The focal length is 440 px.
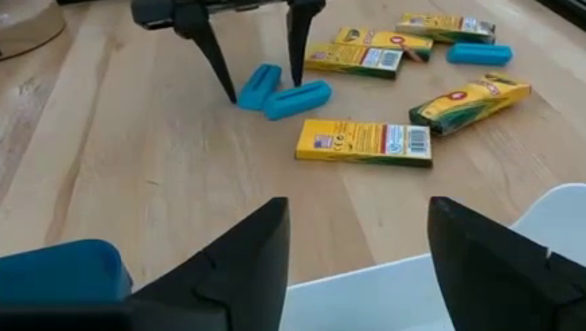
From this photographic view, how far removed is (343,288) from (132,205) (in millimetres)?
176

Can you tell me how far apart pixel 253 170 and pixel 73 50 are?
297mm

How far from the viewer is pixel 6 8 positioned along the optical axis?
48.8cm

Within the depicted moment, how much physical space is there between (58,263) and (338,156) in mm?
183

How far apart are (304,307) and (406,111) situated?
0.707ft

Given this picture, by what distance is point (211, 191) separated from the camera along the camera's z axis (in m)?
0.30

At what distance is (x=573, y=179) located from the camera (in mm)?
282

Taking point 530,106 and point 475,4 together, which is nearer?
point 530,106

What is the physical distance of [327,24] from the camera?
1.573 ft

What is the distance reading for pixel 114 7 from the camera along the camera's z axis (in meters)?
0.56

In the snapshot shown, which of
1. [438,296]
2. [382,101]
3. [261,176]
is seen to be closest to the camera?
[438,296]

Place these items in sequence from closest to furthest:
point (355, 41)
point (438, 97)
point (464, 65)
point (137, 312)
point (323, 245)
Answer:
1. point (137, 312)
2. point (323, 245)
3. point (438, 97)
4. point (464, 65)
5. point (355, 41)

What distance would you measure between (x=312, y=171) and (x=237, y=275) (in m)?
0.24

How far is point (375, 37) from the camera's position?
1.403 ft

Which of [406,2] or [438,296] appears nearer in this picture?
[438,296]

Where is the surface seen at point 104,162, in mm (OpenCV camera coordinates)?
(-142, -3, 336)

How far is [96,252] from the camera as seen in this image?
19.6 centimetres

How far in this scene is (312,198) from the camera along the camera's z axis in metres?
0.29

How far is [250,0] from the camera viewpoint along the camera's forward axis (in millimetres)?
348

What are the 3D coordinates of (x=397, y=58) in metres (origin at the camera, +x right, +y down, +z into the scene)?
(0.097, -0.099, 0.393)

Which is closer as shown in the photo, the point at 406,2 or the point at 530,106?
the point at 530,106

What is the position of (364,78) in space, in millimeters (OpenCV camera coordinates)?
(66, -80, 392)

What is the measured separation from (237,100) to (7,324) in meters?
0.35
